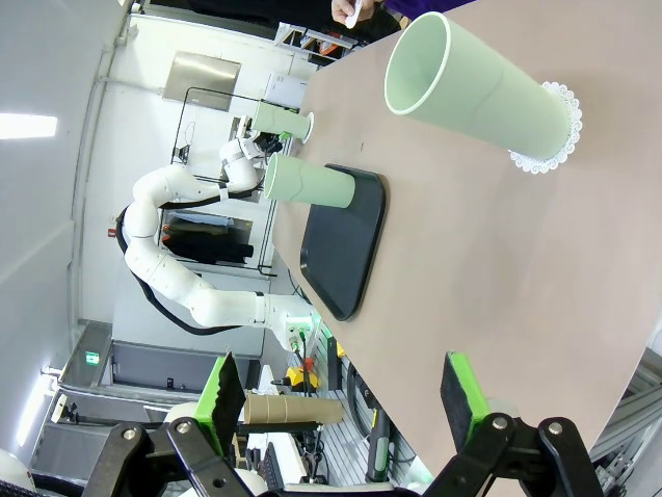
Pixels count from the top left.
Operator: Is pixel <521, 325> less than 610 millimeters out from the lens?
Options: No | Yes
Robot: Yes
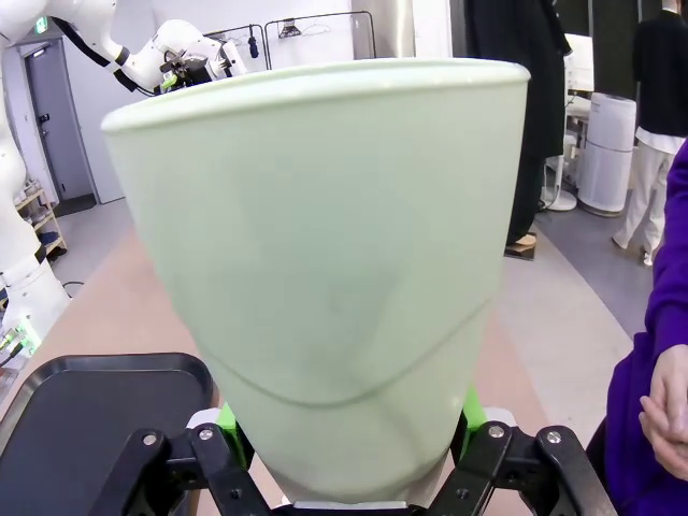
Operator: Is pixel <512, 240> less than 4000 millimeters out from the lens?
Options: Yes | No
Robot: Yes
